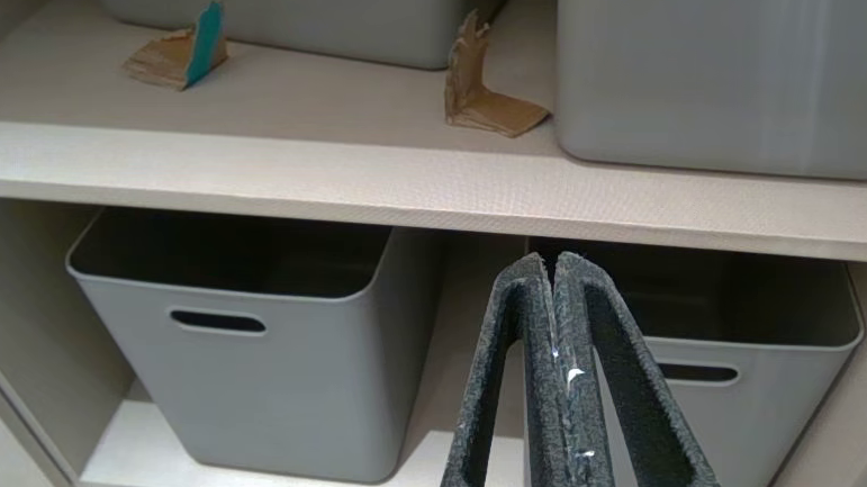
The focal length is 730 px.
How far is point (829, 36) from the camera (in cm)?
39.9
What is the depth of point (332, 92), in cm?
55.6
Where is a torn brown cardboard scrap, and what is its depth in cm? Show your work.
Pixel: (485, 110)
Opposite edges: (451, 50), (511, 136)
Size in the image = √((511 − 451)² + (136 − 50)²) = 105 px
Real size ≈ 7.3 cm
Distance from the camera = focal length × real size ÷ size in the image = 730 × 7.3 ÷ 105 = 50.8 cm
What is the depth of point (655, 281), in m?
0.83
